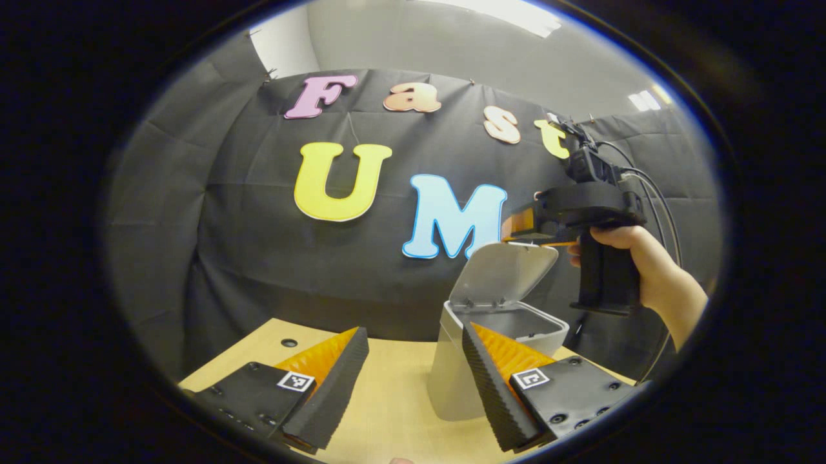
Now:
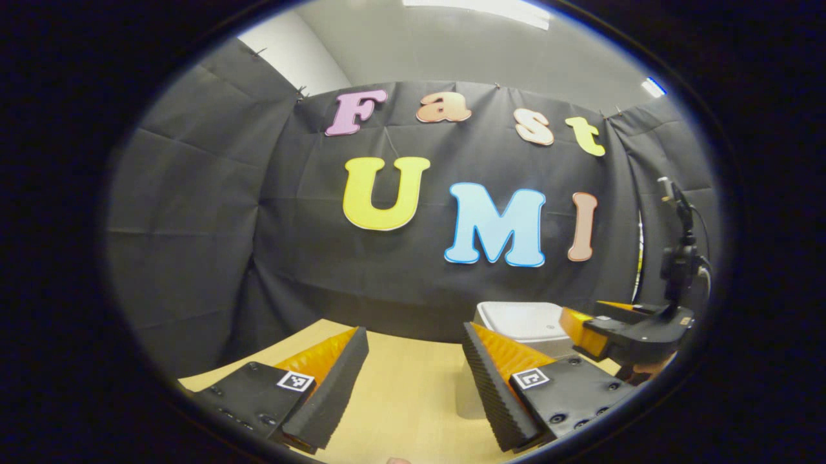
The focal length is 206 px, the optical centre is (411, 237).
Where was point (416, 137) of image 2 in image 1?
[380, 125]
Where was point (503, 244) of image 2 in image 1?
[463, 239]
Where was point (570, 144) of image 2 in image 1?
[536, 144]
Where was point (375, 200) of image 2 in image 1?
[329, 188]
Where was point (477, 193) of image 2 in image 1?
[438, 186]
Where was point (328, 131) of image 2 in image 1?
[287, 114]
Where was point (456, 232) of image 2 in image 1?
[415, 226]
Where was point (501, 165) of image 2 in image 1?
[466, 159]
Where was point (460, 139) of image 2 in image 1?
[426, 130]
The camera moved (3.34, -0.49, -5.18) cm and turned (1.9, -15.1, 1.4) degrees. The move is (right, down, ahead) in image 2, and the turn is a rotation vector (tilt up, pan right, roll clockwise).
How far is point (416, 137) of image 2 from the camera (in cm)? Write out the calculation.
Same point in image 1: (380, 125)
Lens distortion: too large to triangulate
Depth ≈ 80.3 cm
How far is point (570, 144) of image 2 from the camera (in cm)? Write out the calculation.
Same point in image 1: (536, 144)
Lens distortion: too large to triangulate
Depth ≈ 64.8 cm
